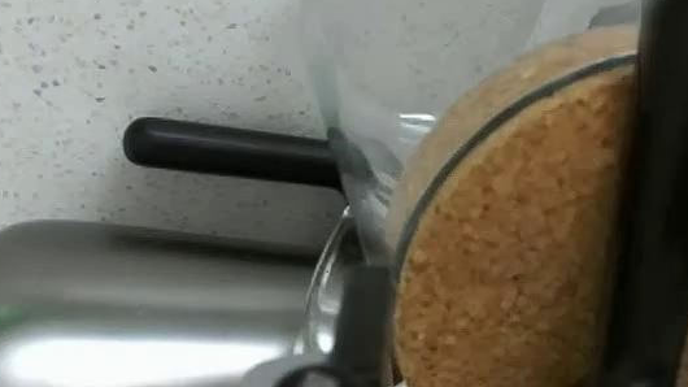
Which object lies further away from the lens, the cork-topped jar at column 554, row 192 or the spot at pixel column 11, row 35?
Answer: The spot at pixel column 11, row 35.
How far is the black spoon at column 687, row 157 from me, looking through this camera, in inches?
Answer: Approximately 7.0 inches.
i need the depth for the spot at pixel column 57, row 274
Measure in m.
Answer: Approximately 0.339 meters.
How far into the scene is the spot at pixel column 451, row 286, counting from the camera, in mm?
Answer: Approximately 202 millimeters.
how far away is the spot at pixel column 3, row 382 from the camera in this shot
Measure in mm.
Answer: Approximately 309 millimeters.
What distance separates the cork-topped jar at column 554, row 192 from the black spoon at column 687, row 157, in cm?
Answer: Approximately 2.8 centimeters.
